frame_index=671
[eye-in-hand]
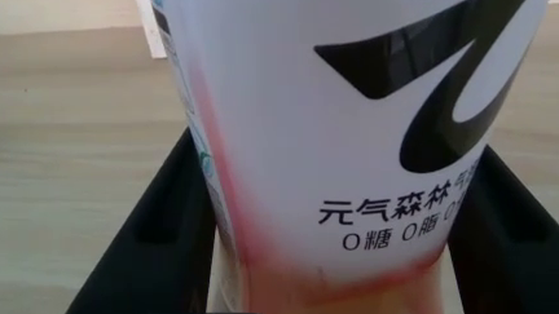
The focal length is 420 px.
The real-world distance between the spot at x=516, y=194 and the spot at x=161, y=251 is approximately 74 millimetres.
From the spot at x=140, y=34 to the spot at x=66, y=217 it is 288 millimetres.
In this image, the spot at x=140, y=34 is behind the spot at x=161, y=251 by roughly 398 millimetres.
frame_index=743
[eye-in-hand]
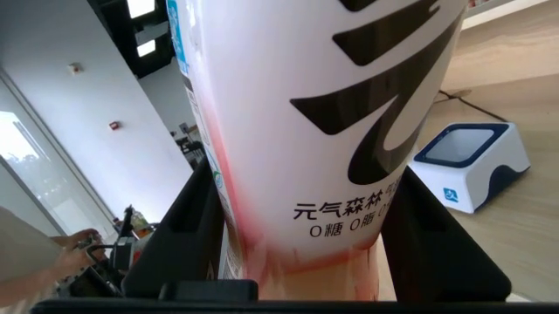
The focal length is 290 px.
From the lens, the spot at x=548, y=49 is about 541 millimetres away.
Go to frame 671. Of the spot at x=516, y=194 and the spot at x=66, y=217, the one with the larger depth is the spot at x=66, y=217.
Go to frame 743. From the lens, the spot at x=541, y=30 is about 532 millimetres away.
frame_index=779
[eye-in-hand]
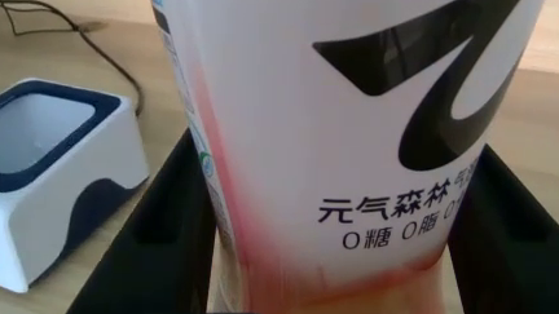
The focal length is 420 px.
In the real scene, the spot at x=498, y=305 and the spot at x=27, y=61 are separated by 573 millimetres, point to point.
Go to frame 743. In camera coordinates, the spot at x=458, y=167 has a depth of 350 millimetres.
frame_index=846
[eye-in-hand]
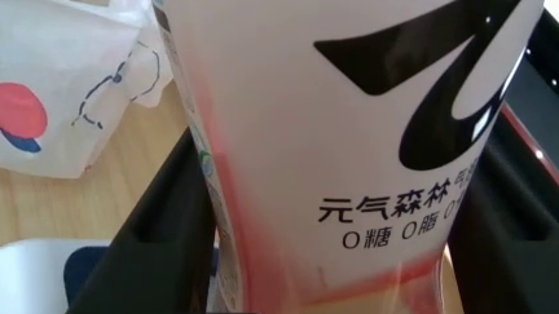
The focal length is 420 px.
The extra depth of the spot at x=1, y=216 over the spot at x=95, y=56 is 67 millimetres.
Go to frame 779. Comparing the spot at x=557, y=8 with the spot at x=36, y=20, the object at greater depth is the spot at x=36, y=20.
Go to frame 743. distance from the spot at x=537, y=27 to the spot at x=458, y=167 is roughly 414 millimetres
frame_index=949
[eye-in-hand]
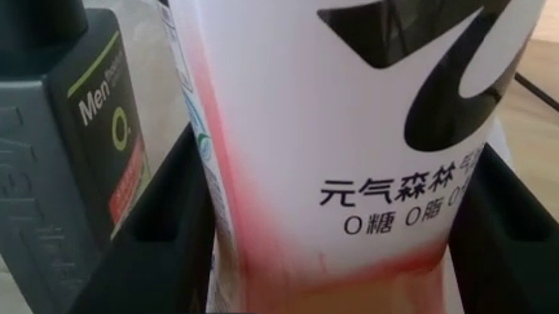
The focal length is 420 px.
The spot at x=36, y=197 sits 124 millimetres from the camera.
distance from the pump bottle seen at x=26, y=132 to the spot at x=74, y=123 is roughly 11 millimetres
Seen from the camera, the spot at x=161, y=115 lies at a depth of 246 millimetres.
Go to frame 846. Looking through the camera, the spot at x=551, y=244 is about 78 millimetres away.
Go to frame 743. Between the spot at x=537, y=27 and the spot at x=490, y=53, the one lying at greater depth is the spot at x=490, y=53.
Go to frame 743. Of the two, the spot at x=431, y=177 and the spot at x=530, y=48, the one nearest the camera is the spot at x=431, y=177.
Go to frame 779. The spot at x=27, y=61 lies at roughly 514 millimetres from the camera.
